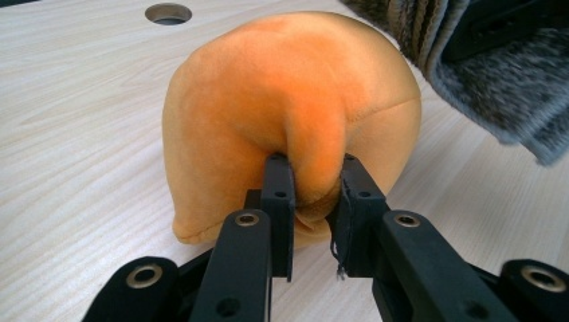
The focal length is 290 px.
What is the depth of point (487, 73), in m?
0.132
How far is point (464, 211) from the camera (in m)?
0.214
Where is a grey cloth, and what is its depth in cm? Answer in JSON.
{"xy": [483, 86], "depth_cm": 13.3}
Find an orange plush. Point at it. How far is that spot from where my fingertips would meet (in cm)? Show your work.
Where the fingertips would meet: pixel (311, 177), depth: about 11.2 cm
Orange plush: pixel (295, 114), depth: about 8.5 cm
Ahead = object depth - fingertip depth = 8.5 - 11.2 = -2.7 cm
Right of the fingertips: about -0.7 cm
Down from the fingertips: about -2.0 cm
Straight-line distance = sqrt(ahead^2 + right^2 + down^2) = sqrt((-2.7)^2 + (-0.7)^2 + (-2.0)^2) = 3.4 cm
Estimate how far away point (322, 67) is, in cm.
8.9
